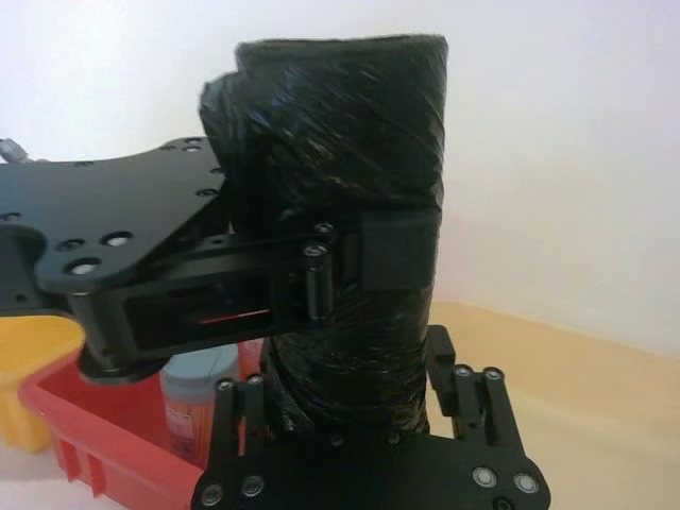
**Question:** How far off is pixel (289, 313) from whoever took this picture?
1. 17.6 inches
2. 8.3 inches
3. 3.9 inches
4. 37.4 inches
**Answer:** 3. 3.9 inches

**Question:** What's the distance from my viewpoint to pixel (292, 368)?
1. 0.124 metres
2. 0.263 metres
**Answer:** 1. 0.124 metres

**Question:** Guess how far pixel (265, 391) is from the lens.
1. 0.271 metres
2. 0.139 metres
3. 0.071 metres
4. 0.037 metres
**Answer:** 2. 0.139 metres

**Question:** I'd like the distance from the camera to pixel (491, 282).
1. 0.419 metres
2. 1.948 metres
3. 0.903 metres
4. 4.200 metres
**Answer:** 1. 0.419 metres

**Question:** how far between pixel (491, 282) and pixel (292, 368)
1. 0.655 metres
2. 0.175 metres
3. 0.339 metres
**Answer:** 3. 0.339 metres

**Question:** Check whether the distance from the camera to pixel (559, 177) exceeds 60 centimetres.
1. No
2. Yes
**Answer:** 1. No

